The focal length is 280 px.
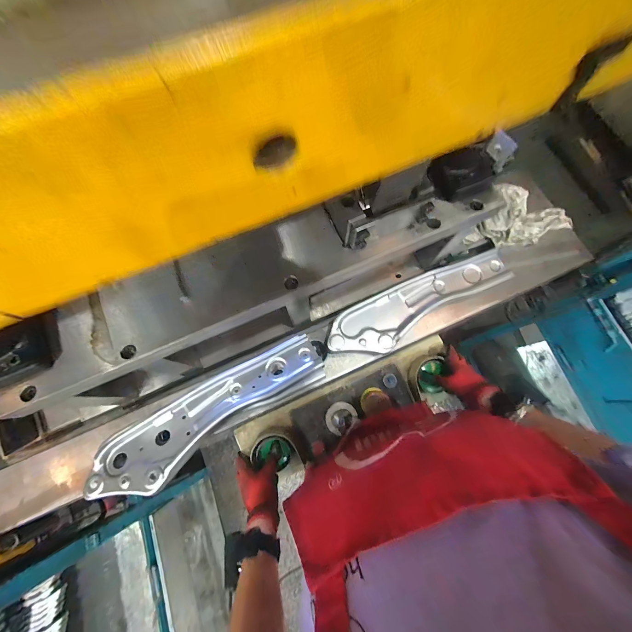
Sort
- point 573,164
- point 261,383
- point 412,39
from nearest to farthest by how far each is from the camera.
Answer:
point 412,39, point 261,383, point 573,164

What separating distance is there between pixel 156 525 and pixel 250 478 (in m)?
0.565

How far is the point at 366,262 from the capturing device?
58.0 centimetres

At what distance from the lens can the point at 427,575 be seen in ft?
0.590

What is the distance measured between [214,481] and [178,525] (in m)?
0.325

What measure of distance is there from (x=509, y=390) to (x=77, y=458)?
1.619 metres

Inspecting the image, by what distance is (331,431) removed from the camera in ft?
1.914

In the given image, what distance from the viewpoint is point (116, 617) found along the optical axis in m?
0.758

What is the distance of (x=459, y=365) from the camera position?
55.9 cm

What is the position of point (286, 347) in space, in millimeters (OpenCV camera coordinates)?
(-57, 61, 533)

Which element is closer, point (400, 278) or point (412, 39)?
point (412, 39)

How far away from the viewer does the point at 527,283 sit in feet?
2.441

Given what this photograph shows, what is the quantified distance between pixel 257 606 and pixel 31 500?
51.9 centimetres

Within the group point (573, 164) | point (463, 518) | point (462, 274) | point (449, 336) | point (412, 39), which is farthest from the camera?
point (573, 164)

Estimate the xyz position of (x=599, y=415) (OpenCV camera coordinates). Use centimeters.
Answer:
(84.3, 29.5, 82.7)

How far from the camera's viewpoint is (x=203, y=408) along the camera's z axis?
19.38 inches

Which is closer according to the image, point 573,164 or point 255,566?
point 255,566

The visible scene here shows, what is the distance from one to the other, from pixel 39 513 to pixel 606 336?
1.361 meters

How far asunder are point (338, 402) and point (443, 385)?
0.214 m

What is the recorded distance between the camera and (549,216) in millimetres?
646

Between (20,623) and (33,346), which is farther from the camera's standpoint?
(20,623)

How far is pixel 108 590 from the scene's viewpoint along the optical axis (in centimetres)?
76.7

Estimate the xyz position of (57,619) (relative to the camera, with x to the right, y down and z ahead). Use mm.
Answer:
(-633, 744, 682)
